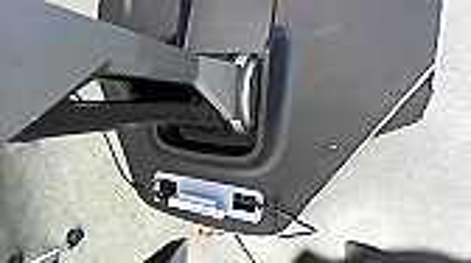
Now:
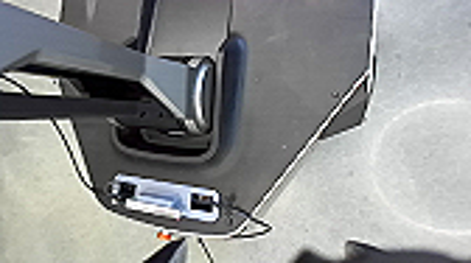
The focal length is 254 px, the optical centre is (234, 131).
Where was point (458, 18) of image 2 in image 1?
out of view
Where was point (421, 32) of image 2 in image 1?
out of view
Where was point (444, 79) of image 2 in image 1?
out of view
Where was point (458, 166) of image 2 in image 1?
out of view
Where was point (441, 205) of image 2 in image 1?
out of view
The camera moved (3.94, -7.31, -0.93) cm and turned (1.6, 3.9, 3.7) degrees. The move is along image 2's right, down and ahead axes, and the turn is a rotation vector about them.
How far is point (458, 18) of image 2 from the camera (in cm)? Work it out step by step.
Match in image 1: out of view, so can't triangulate
Depth by eye ≈ 56.9 cm
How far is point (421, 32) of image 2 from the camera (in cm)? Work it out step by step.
Match in image 1: out of view, so can't triangulate
Depth by eye ≈ 59.2 cm
